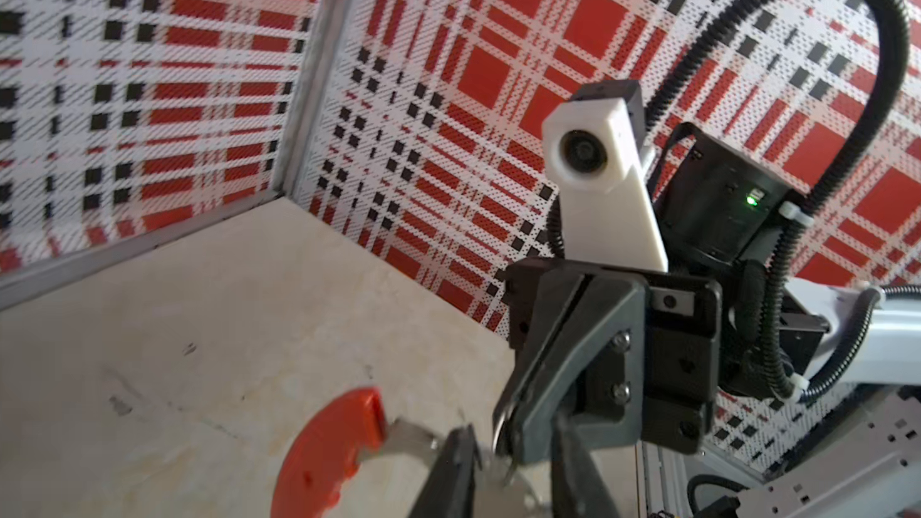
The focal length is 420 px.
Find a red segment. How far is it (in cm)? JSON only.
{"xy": [898, 195], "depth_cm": 58.4}
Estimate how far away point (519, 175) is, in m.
0.70
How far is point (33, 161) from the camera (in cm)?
42.7
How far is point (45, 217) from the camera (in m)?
0.47
